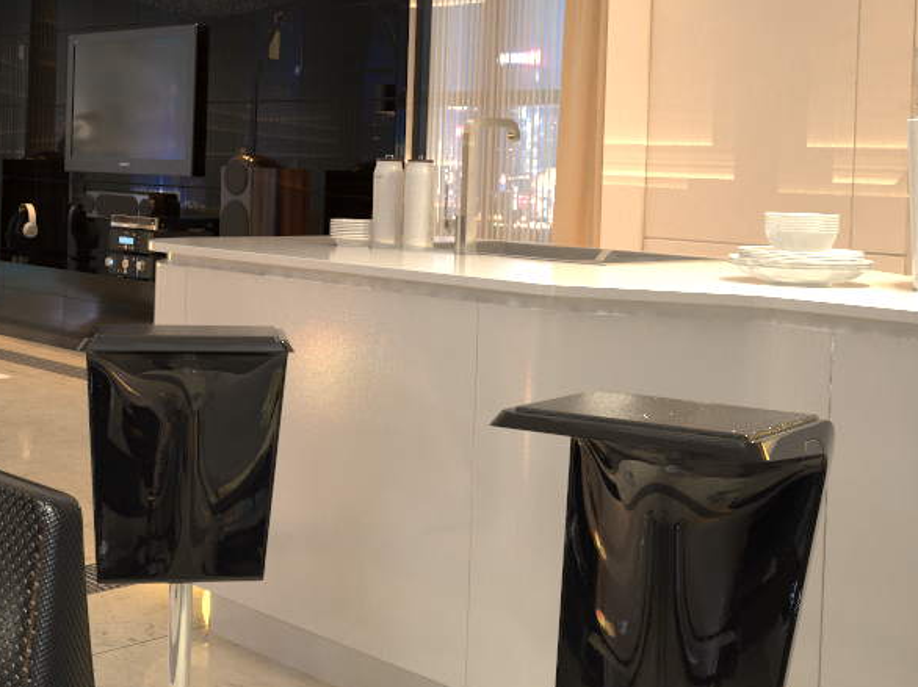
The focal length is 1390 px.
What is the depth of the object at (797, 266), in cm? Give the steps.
Endpoints: (730, 262), (873, 266)
Physical size ~ 26.6 cm
Size in pixels = sqrt((873 - 730)**2 + (266 - 262)**2) = 143 px
Distance = focal length * physical size / size in pixels = 1390 * 26.6 / 143 = 258.6 cm
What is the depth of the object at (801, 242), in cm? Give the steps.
Endpoints: (767, 237), (835, 240)
Physical size ~ 12.7 cm
Size in pixels = sqrt((835 - 767)**2 + (240 - 237)**2) = 68 px
Distance = focal length * physical size / size in pixels = 1390 * 12.7 / 68 = 259.6 cm
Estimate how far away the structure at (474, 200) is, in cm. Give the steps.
Endpoints: (513, 119), (456, 253)
Physical size ~ 33.5 cm
Size in pixels = sqrt((513 - 456)**2 + (253 - 119)**2) = 146 px
Distance = focal length * physical size / size in pixels = 1390 * 33.5 / 146 = 318.9 cm
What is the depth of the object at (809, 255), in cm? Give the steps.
Endpoints: (737, 250), (864, 255)
Physical size ~ 23.6 cm
Size in pixels = sqrt((864 - 737)**2 + (255 - 250)**2) = 127 px
Distance = focal length * physical size / size in pixels = 1390 * 23.6 / 127 = 258.3 cm
